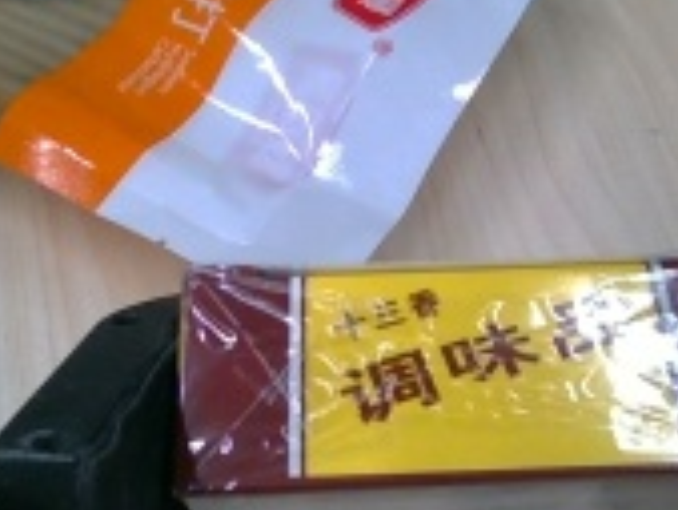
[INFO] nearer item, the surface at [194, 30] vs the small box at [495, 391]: the small box at [495, 391]
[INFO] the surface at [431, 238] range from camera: 24.0 cm
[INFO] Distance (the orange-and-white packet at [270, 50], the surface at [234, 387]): 16.5 cm
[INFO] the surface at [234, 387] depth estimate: 7.6 cm
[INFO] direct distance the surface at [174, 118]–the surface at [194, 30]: 2.8 cm
